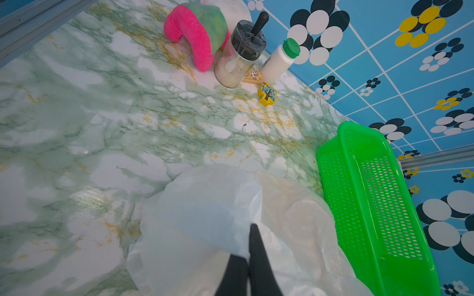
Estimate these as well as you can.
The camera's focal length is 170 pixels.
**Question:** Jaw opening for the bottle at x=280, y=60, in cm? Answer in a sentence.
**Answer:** Side to side, the width of the bottle at x=280, y=60 is about 4.9 centimetres.

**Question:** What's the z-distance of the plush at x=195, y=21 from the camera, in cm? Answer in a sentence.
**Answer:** The picture puts the plush at x=195, y=21 at a depth of 28.7 centimetres.

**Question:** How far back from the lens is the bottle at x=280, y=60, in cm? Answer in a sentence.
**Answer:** The range from the camera to the bottle at x=280, y=60 is 38.0 centimetres.

